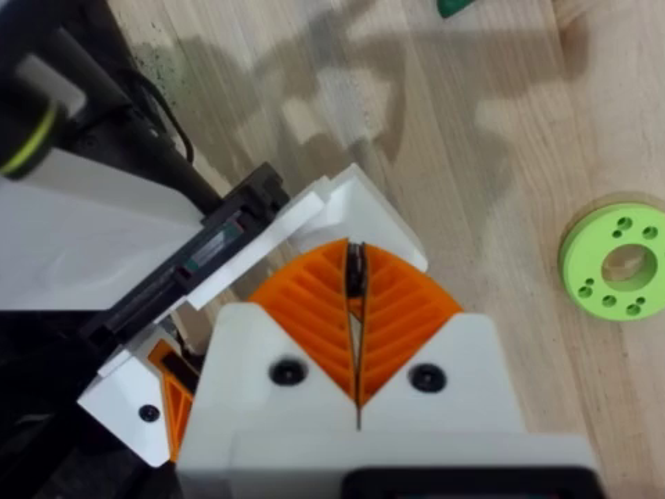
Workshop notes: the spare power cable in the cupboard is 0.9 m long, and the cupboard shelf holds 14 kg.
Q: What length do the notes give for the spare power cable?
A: 0.9 m
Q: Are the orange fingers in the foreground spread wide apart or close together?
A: They are close together, with only a narrow gap between them.
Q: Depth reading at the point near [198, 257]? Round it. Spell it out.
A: eight inches
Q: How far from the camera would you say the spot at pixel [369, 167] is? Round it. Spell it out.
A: fifteen inches
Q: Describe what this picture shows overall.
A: A gripper with orange ribbed fingers and white mounts reaches over a light wooden surface. Another white, black and orange device is on the left, and a round green piece with holes lies on the right. Shadows fall across the wood near the top.
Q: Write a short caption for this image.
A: A robotic gripper hovers over a wooden tabletop.
